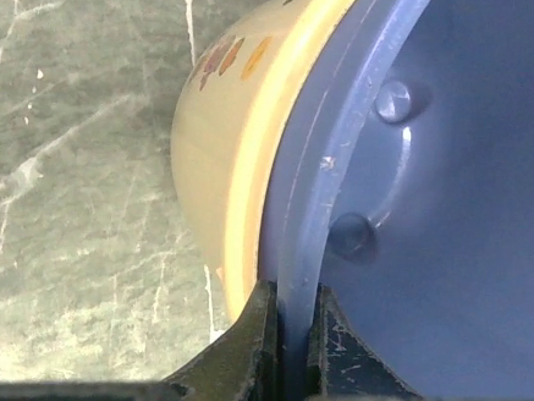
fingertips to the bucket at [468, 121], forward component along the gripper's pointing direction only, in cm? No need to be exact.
14cm
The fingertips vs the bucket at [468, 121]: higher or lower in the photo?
lower
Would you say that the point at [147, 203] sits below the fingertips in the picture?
no
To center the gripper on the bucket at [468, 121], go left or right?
right
